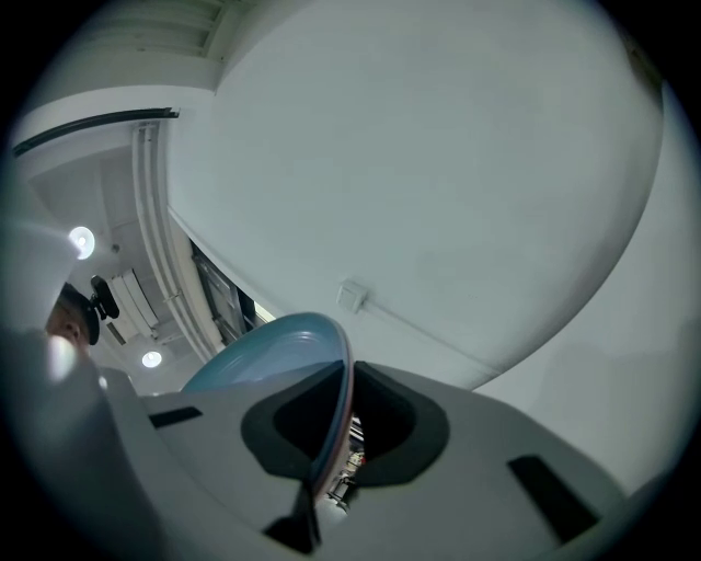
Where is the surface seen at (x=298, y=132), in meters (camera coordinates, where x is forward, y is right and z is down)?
(0.394, -0.177, -0.466)

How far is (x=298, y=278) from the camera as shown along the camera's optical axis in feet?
2.12

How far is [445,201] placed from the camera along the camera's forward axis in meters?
0.32

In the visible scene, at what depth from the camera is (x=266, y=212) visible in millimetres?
586

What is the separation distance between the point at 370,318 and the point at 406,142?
510 millimetres

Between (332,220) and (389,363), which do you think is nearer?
(332,220)

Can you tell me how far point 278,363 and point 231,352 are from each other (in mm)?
79

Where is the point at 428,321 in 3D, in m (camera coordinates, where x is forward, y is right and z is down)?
(0.457, 0.215, 0.116)

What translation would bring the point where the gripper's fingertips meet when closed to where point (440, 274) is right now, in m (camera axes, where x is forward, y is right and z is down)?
(0.284, 0.222, -0.072)

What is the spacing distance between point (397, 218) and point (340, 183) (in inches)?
7.31

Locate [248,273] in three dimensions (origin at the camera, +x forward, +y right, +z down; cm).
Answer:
(84.6, -61.1, -4.9)

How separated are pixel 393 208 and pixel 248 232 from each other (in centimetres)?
69.2

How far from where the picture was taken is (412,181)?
33.4 centimetres

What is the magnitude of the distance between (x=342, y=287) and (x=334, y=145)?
42.0 cm

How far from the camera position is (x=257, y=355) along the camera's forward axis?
0.17m

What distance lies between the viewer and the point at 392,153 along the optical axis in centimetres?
32.6

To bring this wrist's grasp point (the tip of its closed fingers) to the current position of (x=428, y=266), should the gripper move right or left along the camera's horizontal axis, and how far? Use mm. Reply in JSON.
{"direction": "right", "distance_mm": 193}

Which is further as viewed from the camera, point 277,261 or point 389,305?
point 277,261

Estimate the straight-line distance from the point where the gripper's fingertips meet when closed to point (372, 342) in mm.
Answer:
522

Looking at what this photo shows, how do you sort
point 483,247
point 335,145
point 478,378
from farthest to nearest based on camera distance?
point 478,378
point 335,145
point 483,247

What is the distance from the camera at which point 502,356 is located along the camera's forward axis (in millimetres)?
376

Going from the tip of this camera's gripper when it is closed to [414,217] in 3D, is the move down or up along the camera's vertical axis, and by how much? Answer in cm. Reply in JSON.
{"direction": "up", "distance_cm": 20.7}

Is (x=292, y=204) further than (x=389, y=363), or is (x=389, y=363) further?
(x=389, y=363)

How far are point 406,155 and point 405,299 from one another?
374 millimetres

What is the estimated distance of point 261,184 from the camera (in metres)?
0.55

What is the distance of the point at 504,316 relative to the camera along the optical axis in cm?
34.2

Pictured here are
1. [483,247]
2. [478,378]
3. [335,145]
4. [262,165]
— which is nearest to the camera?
[483,247]
